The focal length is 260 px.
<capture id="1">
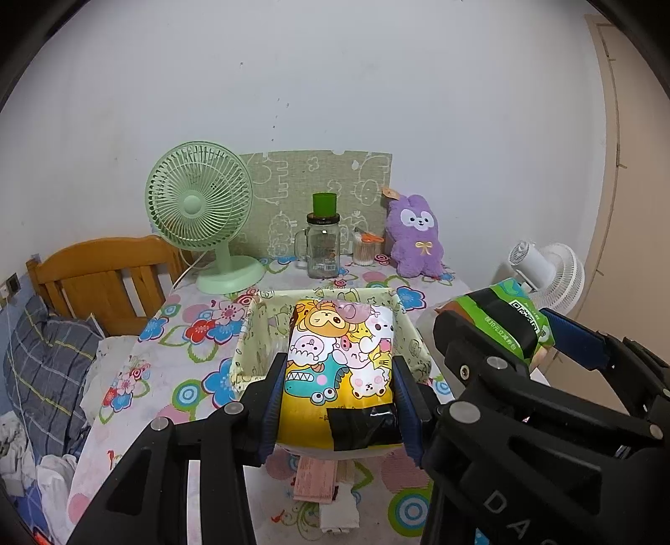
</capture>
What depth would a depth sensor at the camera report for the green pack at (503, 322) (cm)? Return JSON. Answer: {"value_cm": 10.6}
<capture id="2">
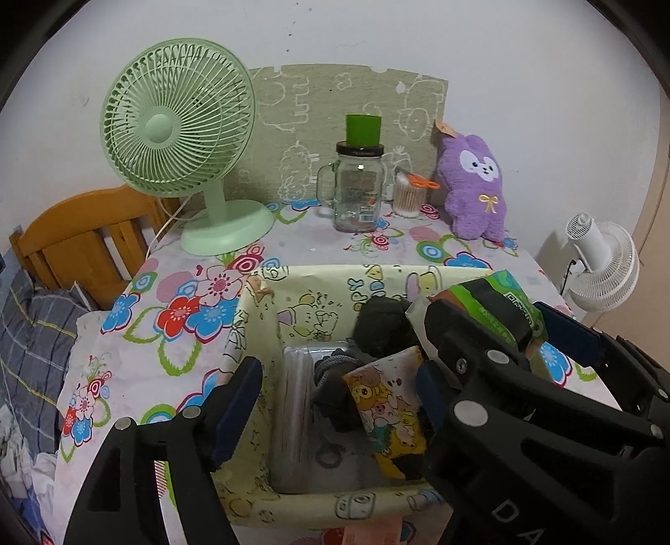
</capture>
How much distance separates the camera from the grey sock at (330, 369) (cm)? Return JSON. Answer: {"value_cm": 17.1}
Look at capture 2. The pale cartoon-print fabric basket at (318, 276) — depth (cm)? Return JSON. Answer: {"value_cm": 17.9}
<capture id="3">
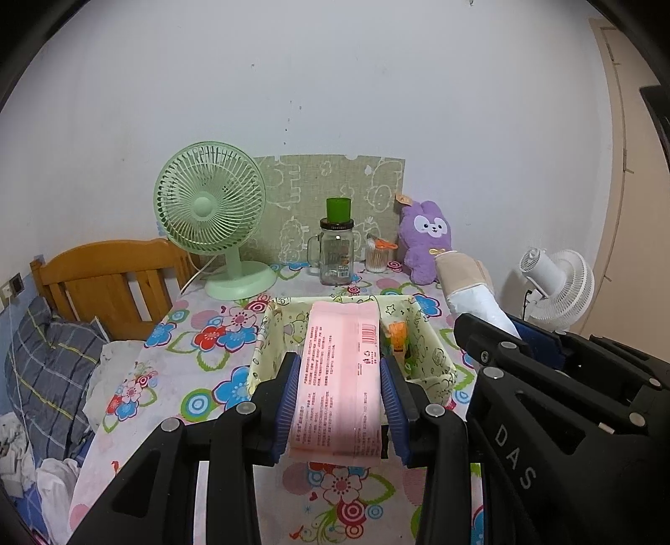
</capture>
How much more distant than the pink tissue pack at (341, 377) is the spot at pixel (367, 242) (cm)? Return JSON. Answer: {"value_cm": 50.9}
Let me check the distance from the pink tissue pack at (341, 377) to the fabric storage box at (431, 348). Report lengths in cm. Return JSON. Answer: {"value_cm": 18.3}
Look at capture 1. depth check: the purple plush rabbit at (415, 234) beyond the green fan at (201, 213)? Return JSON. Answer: {"value": true}
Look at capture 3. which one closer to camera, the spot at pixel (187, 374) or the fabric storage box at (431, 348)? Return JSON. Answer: {"value": "fabric storage box at (431, 348)"}
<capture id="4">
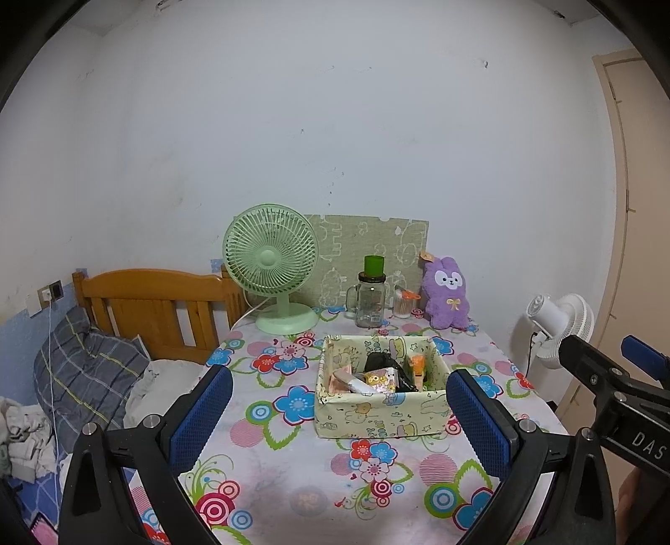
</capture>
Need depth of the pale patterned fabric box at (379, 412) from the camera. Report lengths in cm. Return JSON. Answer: {"value_cm": 31.5}
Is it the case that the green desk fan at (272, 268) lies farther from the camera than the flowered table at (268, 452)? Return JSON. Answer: {"value": true}
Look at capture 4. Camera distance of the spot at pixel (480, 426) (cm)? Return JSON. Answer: {"value_cm": 7.3}
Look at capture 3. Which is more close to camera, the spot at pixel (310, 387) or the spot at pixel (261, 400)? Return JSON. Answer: {"value": "spot at pixel (261, 400)"}
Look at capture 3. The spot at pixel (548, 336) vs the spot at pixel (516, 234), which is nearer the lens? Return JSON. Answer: {"value": "spot at pixel (548, 336)"}
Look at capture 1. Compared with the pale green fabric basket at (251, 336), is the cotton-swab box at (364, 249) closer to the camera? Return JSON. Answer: {"value": false}
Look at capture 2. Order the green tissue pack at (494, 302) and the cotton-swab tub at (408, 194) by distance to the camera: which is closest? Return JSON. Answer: {"value": "green tissue pack"}
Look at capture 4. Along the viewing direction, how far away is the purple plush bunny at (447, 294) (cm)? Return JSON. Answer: {"value_cm": 67.2}
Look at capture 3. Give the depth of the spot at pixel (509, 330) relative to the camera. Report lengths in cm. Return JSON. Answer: {"value_cm": 11.0}
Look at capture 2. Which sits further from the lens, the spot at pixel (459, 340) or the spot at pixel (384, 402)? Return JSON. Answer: {"value": "spot at pixel (384, 402)"}
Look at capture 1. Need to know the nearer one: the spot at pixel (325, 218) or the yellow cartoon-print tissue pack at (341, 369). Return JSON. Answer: {"value": "yellow cartoon-print tissue pack at (341, 369)"}
